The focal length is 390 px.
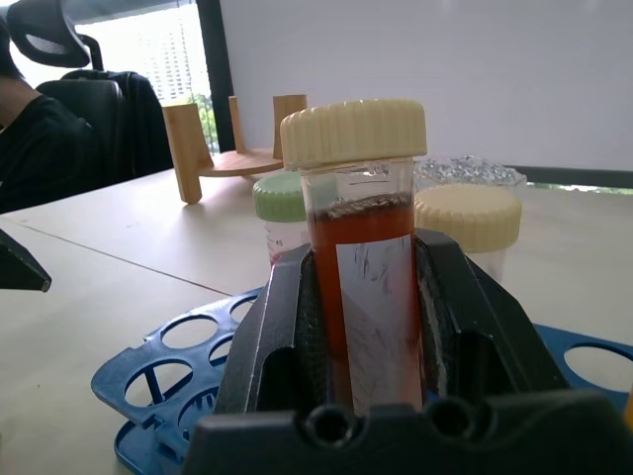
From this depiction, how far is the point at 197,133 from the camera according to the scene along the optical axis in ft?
1.853

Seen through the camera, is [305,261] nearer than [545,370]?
No

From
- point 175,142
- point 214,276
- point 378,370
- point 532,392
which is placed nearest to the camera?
point 532,392

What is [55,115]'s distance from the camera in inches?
34.52

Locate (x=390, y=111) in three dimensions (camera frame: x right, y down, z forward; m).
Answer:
(0.016, -0.025, 0.078)

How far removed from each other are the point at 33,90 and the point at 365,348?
1.105 meters

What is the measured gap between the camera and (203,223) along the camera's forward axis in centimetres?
46.8

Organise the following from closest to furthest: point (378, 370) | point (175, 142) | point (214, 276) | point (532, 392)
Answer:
1. point (532, 392)
2. point (378, 370)
3. point (214, 276)
4. point (175, 142)

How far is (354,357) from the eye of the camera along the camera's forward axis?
8.8 centimetres

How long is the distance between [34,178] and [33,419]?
2.781ft

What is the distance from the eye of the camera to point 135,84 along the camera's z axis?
91.7 centimetres

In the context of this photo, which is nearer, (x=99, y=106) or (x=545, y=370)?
(x=545, y=370)

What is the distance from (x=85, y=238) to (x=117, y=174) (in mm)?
547

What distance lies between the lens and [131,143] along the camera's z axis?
936 mm

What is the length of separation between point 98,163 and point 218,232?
0.633 metres

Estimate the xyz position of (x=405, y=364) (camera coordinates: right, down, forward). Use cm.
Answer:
(2.1, 2.9, 8.8)

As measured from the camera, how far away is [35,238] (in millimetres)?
428

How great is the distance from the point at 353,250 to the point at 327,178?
0.016 meters

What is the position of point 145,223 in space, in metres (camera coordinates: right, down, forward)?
(-0.203, -0.018, 0.475)

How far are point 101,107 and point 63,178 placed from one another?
189 mm

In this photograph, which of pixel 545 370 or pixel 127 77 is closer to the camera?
pixel 545 370

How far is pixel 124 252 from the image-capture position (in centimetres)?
39.7

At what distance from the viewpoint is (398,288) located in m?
0.084
